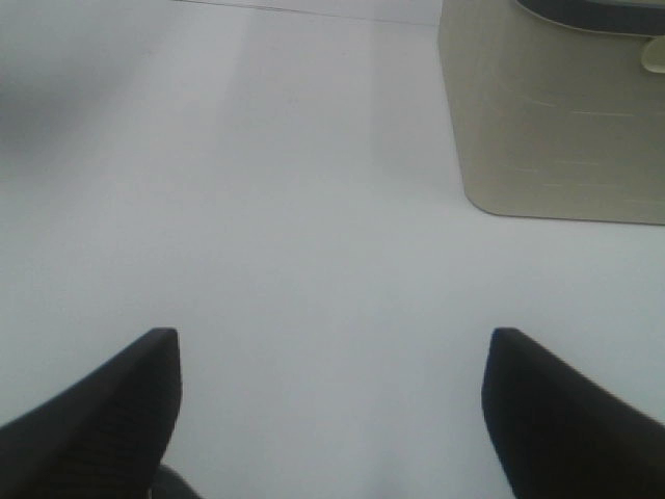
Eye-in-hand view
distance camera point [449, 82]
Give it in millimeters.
563 mm.
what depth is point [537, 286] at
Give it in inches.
16.6 in.
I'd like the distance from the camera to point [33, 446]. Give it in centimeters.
7.1 cm.
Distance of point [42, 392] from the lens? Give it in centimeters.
34.7 cm.
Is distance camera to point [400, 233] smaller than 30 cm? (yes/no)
No.
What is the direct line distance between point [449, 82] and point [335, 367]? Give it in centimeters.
34.5 cm.
